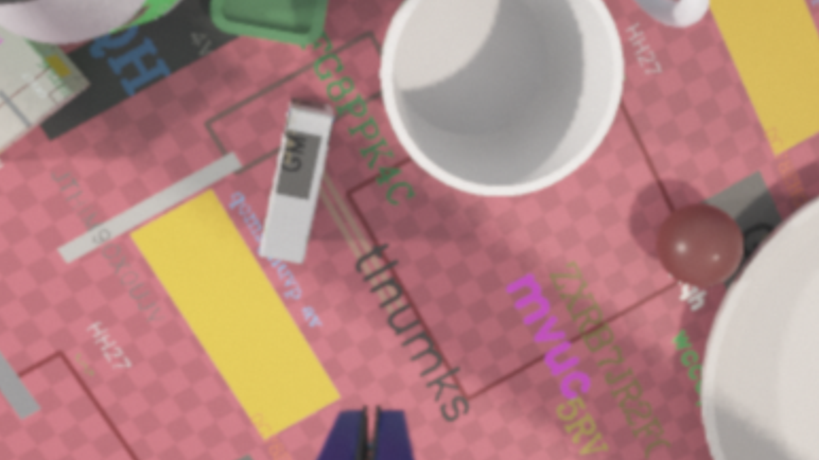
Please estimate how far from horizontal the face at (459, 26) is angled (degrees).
0 deg
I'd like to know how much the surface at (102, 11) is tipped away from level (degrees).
67 deg
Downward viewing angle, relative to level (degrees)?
74 deg
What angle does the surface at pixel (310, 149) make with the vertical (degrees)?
90 deg
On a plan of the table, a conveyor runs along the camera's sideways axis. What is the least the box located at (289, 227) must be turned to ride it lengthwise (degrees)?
77 deg
